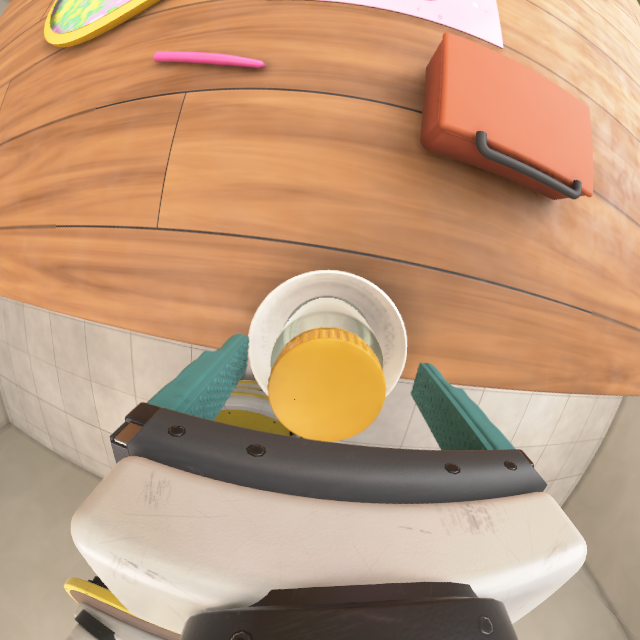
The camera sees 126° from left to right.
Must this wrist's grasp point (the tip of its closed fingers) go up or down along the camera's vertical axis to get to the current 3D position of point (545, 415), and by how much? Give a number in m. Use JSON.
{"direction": "down", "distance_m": 0.449}

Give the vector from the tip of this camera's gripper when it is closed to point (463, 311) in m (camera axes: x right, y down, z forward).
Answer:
(0.122, -0.038, 0.059)

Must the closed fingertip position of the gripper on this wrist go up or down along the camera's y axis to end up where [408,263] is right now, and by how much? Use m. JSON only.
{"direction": "up", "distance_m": 0.078}

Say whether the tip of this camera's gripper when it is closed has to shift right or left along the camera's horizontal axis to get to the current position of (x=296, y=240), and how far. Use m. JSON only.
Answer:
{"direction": "left", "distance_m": 0.028}

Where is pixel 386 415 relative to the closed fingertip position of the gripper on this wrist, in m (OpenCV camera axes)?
(0.256, 0.349, 0.910)

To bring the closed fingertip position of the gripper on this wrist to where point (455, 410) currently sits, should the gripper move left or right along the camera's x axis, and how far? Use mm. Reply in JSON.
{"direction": "right", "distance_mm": 55}

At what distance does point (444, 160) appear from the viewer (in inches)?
8.29

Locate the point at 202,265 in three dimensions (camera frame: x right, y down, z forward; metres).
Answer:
(-0.103, -0.048, 0.238)

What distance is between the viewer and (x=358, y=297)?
0.745ft

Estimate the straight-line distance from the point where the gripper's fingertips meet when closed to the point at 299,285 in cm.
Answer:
6.6

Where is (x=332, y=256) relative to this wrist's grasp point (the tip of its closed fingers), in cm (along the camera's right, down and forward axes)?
(0.2, -8.2, 5.1)

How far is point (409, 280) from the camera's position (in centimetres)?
23.7

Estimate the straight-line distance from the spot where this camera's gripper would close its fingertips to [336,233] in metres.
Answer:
0.111

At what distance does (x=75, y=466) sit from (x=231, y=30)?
2.252 m

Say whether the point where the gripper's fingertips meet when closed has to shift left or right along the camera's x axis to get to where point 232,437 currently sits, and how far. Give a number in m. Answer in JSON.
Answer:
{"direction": "left", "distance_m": 0.030}

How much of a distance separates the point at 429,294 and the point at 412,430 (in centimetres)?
103.6

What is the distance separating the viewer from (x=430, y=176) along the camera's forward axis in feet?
0.705

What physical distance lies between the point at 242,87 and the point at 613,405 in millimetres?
2231

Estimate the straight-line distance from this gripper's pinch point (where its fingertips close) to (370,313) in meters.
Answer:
0.068

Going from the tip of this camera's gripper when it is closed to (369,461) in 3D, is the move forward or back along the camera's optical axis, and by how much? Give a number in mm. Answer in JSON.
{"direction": "back", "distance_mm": 118}
